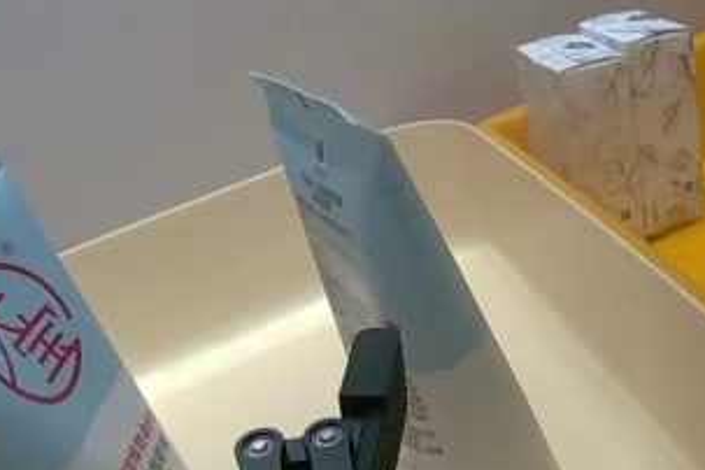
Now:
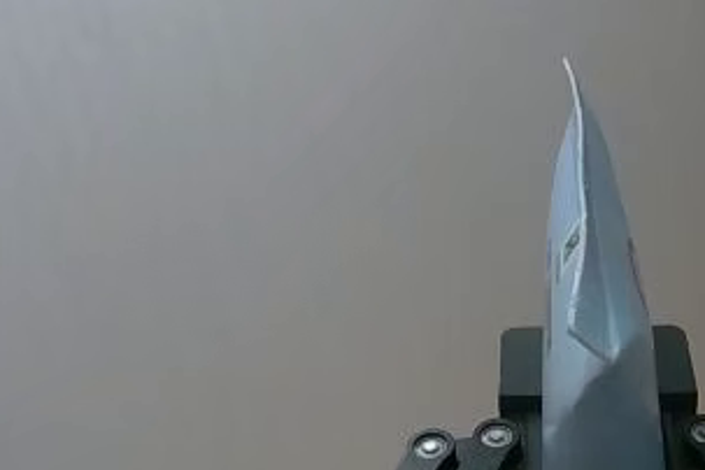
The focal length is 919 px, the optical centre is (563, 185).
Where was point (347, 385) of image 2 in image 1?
out of view
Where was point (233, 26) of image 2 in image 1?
out of view
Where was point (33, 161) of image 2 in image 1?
out of view
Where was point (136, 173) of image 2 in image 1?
out of view
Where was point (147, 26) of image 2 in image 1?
out of view
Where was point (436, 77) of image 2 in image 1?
out of view
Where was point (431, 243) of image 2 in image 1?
out of view
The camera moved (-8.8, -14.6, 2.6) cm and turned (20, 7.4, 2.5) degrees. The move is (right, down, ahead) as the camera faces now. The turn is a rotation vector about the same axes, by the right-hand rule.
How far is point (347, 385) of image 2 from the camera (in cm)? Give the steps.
Same point in image 1: out of view, so can't triangulate
Depth by eye ≈ 40.7 cm
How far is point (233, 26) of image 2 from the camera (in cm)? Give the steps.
Same point in image 1: out of view, so can't triangulate
Depth by eye ≈ 38.8 cm
